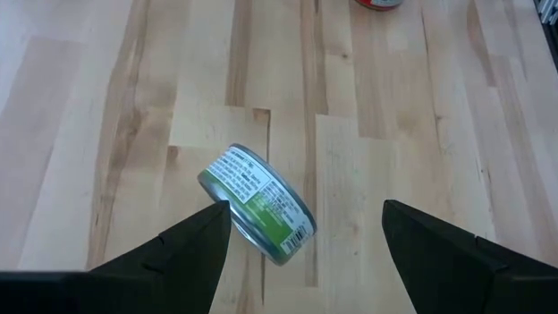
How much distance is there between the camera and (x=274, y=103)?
11.06 inches

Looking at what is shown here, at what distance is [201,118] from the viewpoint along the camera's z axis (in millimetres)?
264

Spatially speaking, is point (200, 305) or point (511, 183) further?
point (511, 183)

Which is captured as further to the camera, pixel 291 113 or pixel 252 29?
pixel 252 29

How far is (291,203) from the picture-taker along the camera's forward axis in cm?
16.9

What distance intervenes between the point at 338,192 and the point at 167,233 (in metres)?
0.204

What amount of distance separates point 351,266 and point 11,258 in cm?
25.5

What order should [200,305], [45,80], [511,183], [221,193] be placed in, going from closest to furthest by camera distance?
[200,305]
[221,193]
[45,80]
[511,183]

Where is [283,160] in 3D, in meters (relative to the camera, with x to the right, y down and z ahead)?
(0.004, 0.003, 0.263)

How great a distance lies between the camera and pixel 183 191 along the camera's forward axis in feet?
0.788

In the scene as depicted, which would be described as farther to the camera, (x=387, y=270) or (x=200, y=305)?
(x=387, y=270)

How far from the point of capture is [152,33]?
284mm

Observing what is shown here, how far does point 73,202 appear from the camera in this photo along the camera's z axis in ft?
0.735

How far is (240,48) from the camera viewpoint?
29.5cm

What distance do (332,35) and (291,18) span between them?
48mm

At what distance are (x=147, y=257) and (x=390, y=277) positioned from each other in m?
0.234

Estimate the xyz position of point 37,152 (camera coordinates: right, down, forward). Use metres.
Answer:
(-0.193, -0.004, 0.232)

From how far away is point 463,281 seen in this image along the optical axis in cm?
6.6

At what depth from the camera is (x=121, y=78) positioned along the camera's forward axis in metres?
0.264

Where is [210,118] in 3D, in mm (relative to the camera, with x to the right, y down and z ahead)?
(-62, -35, 265)

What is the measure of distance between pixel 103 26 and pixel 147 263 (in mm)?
298

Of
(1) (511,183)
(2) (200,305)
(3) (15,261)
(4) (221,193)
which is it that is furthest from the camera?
(1) (511,183)

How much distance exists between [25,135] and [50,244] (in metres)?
0.092
